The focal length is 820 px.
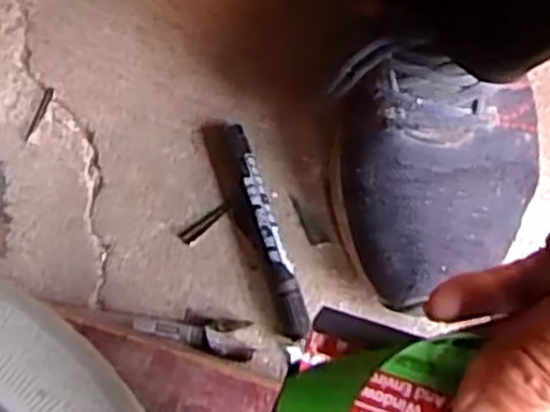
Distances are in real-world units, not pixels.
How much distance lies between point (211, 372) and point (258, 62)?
0.187m

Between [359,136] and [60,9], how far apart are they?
0.209 m

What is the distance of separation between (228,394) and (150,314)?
0.227 ft

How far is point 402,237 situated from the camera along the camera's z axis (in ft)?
1.387

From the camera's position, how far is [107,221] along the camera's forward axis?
47.0 cm

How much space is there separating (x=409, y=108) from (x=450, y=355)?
0.175m

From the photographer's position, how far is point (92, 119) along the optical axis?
1.594 ft

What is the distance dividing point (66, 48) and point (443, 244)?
10.01 inches

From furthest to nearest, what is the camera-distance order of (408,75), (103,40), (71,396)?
(103,40) → (408,75) → (71,396)

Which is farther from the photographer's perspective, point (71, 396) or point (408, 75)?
point (408, 75)

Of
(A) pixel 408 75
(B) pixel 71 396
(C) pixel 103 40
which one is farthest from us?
(C) pixel 103 40

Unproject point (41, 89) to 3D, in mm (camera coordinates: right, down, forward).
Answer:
(-140, -70, 490)

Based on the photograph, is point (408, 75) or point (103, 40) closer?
point (408, 75)

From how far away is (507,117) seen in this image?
429 millimetres

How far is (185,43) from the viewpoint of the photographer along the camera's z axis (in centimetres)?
49.6

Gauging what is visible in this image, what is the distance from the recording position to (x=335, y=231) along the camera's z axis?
46.4cm

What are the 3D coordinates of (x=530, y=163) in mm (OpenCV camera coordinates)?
(137, -23, 437)

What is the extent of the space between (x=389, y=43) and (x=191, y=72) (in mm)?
140

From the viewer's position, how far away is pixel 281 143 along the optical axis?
0.479 m

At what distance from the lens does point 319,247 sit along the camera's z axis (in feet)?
1.513

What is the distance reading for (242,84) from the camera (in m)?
0.488

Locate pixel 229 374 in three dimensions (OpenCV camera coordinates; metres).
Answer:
(-0.023, 0.085, 0.417)
